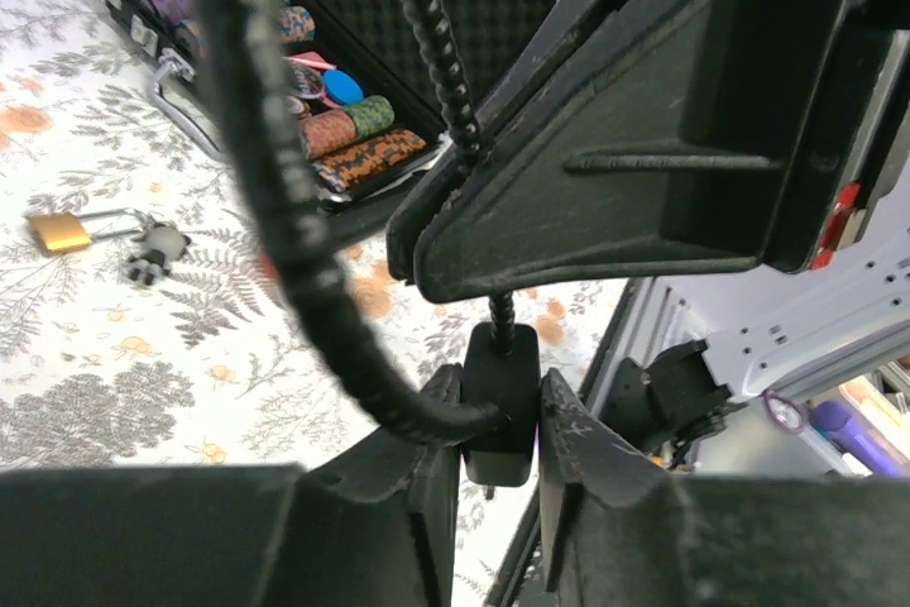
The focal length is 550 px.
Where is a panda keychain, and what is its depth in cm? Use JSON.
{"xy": [163, 240], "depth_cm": 42.2}
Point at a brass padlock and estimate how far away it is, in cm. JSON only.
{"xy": [60, 230], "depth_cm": 38.5}
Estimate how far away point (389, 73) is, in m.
0.67
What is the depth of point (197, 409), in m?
0.38
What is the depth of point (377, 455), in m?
0.08
